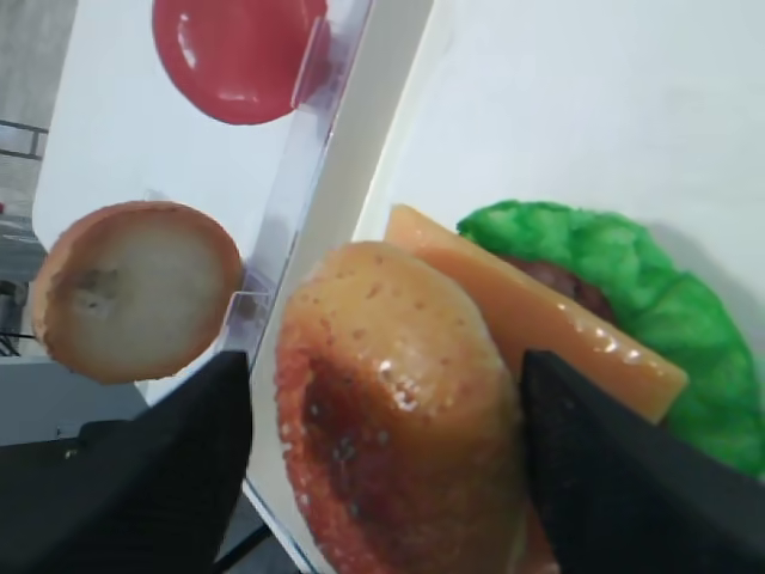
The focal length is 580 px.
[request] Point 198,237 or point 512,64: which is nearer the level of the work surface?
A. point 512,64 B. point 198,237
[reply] A
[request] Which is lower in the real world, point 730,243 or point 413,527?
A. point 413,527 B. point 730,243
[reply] B
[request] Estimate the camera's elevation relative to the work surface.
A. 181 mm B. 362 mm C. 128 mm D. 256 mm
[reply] A
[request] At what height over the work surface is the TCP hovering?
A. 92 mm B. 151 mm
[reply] A
